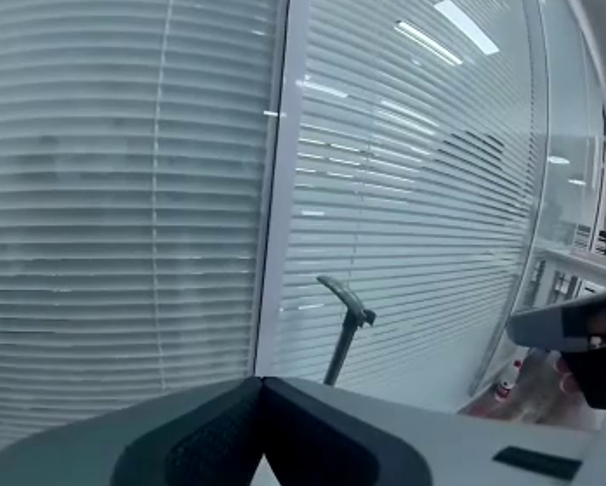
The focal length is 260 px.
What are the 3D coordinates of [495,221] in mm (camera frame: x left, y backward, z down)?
(-545, -669, -63)

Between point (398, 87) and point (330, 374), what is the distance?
0.493 meters

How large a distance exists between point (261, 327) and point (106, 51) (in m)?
0.442

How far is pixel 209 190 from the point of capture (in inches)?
12.68

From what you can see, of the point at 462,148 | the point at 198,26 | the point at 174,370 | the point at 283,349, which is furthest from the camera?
the point at 462,148

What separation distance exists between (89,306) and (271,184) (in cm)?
30.6

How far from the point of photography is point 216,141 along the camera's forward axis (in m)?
0.310

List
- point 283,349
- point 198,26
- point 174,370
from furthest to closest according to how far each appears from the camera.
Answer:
1. point 283,349
2. point 174,370
3. point 198,26

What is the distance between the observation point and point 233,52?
0.948 ft

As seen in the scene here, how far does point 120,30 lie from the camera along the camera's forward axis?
0.716 feet

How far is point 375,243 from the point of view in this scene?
476 mm

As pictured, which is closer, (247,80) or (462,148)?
(247,80)

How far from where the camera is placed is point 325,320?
471mm

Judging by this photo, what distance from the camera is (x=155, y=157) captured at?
281 millimetres

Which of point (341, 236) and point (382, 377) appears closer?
point (341, 236)

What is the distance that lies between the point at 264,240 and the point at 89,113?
283 millimetres

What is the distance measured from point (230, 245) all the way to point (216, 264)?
0.110 ft

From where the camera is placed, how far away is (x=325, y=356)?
496 mm

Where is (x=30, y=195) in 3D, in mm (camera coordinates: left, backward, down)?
(325, -216, -61)

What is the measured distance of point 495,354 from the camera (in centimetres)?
92.6

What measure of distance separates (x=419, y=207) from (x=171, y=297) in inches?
18.63

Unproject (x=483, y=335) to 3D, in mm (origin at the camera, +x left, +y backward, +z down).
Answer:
(-648, -825, 322)

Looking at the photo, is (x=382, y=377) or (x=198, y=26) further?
(x=382, y=377)
